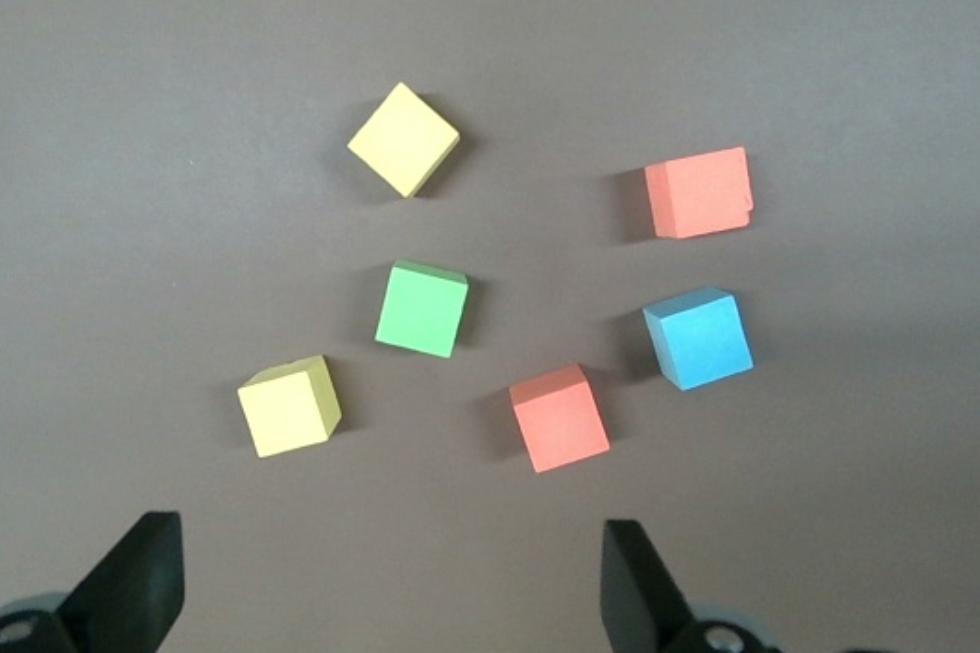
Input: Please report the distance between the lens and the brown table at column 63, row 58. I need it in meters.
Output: 0.607 meters
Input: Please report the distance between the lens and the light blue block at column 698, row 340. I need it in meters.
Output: 0.558 meters
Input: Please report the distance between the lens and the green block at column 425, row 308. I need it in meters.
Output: 0.562 meters
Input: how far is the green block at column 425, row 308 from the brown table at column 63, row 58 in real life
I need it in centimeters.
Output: 37.9 centimeters
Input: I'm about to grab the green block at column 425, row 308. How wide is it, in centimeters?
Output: 6.2 centimeters
